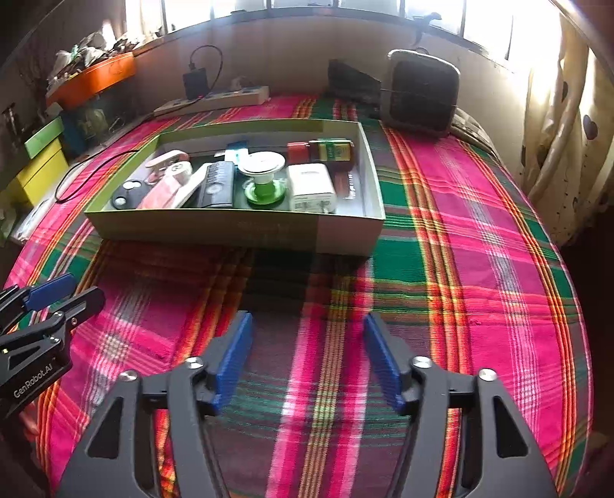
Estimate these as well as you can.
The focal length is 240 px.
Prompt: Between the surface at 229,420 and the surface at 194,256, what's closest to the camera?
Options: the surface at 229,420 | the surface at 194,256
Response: the surface at 229,420

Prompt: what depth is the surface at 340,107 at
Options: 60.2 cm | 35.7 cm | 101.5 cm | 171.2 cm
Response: 35.7 cm

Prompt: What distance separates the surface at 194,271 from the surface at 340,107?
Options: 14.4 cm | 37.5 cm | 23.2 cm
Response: 37.5 cm

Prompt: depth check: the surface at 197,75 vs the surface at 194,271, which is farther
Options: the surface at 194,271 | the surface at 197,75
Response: the surface at 197,75

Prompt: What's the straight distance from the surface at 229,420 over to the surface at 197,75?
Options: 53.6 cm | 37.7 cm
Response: 53.6 cm

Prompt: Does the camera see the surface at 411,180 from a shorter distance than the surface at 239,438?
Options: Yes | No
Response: No

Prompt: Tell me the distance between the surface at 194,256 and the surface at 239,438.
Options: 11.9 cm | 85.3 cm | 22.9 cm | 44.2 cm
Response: 11.9 cm

